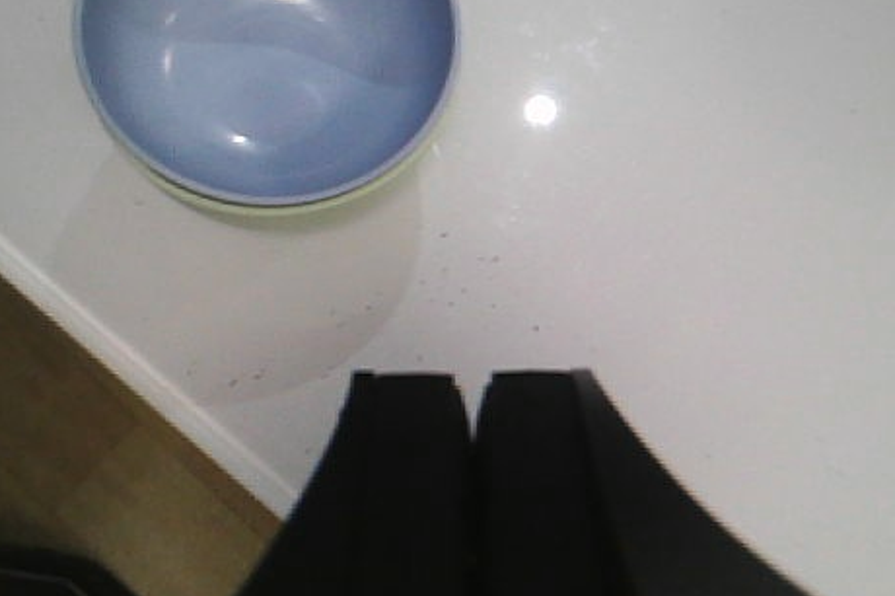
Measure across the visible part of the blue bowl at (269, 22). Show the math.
Actual span ≈ 13.4 cm
Edge pixels: (74, 34), (456, 34)
Span in the image = 456 - 74 = 382 px
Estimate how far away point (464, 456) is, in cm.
9.7
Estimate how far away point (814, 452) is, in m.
0.363
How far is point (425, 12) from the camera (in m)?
0.372
